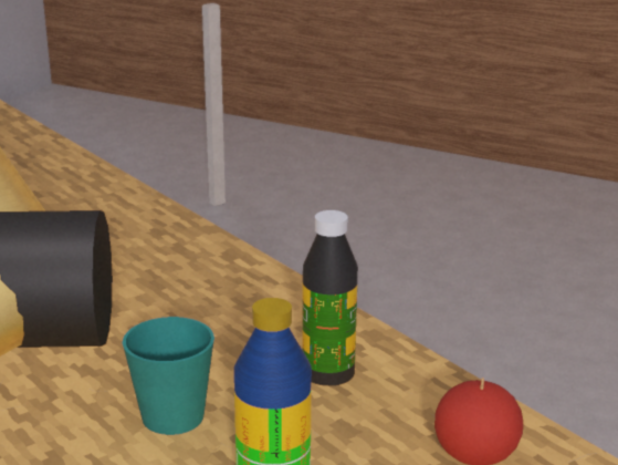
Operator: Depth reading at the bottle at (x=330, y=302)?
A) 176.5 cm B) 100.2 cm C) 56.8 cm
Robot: B)
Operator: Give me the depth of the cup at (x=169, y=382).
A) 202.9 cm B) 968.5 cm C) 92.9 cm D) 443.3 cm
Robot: C)
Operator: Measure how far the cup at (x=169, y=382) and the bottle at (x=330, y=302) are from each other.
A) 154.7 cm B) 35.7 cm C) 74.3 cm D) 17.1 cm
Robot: D)
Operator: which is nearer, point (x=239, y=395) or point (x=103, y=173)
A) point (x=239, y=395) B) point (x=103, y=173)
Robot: A)
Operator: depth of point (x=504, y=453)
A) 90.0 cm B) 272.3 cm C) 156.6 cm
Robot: A)
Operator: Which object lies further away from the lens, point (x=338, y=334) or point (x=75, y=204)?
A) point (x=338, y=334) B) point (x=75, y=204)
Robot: B)
